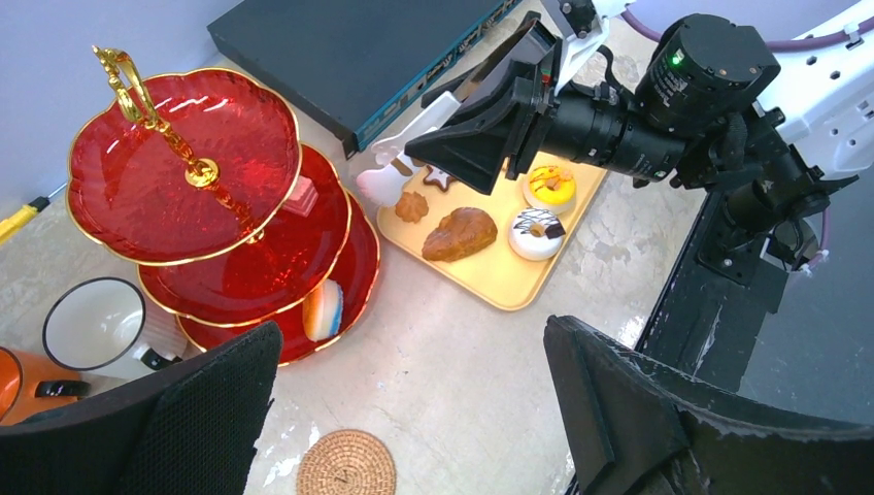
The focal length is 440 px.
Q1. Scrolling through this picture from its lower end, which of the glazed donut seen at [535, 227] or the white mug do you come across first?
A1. the white mug

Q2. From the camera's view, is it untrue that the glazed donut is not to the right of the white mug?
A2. yes

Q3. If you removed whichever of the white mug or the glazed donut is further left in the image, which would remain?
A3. the glazed donut

